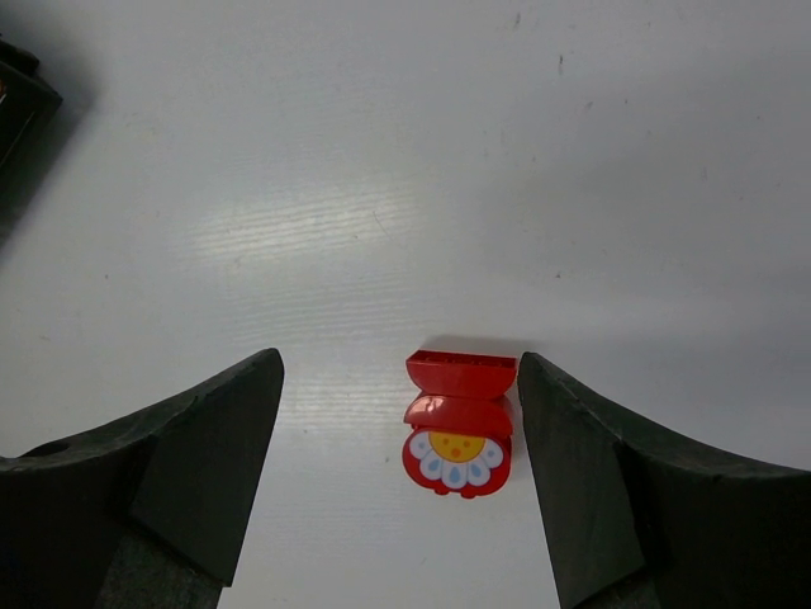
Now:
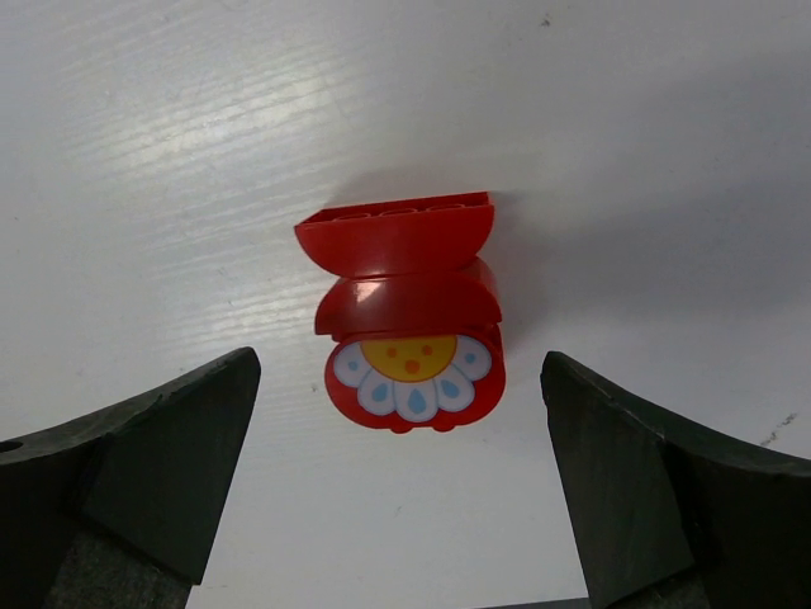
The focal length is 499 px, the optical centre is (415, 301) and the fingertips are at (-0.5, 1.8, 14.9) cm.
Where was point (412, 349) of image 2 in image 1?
[458, 442]
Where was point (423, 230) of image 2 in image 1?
[475, 374]
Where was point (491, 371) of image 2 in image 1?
[501, 463]
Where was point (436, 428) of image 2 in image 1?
[463, 495]
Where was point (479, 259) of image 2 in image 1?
[505, 396]
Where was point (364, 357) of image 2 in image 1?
[429, 441]
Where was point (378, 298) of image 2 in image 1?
[444, 408]
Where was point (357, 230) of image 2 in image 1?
[439, 367]
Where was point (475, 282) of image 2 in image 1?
[500, 409]
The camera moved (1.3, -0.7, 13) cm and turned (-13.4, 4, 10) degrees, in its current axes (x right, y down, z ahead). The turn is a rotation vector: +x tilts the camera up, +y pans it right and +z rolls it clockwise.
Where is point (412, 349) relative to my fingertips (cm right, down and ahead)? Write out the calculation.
Same point in image 1: (458, 442)
Lens distortion: small
Without the rotation = (458, 442) rotated by (13.4, -4, -10) degrees = (435, 316)
Disparity in y = 316 - 349 = -33 px
Pixels from centre = 316 - 301 = 15 px
Depth = (focal length * move down - pixels from centre * move ahead) / disparity = (499 * (-0.7) - 15 * 13) / (-33) = (-349.3 - 195) / (-33) = -544.3 / (-33) = 16.5 cm
Right of the camera = (x - centre x) * depth / focal length = (412 - 415) * 16.5 / 499 = -0.1 cm
Down from the camera = (y - centre y) * depth / focal length = (349 - 301) * 16.5 / 499 = 1.6 cm
Offset = (right, down, depth) - fingertips = (-0.1, 1.6, 16.5) - (-0.5, 1.8, 14.9) = (0.4, -0.2, 1.6) cm
Would closing now pinch that exact spot? maybe
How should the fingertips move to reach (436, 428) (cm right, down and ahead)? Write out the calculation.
Same point in image 1: (463, 495)
Lens distortion: small
Without the rotation = (463, 495) rotated by (13.4, -4, -10) degrees = (447, 362)
Disparity in y = 362 - 428 = -66 px
Pixels from centre = 362 - 301 = 61 px
Depth = (focal length * move down - pixels from centre * move ahead) / disparity = (499 * (-0.7) - 61 * 13) / (-66) = (-349.3 - 793) / (-66) = -1142.3 / (-66) = 17.3 cm
Right of the camera = (x - centre x) * depth / focal length = (436 - 415) * 17.3 / 499 = 0.7 cm
Down from the camera = (y - centre y) * depth / focal length = (428 - 301) * 17.3 / 499 = 4.4 cm
Offset = (right, down, depth) - fingertips = (0.7, 4.4, 17.3) - (-0.5, 1.8, 14.9) = (1.2, 2.6, 2.4) cm
Would closing now pinch that exact spot? no
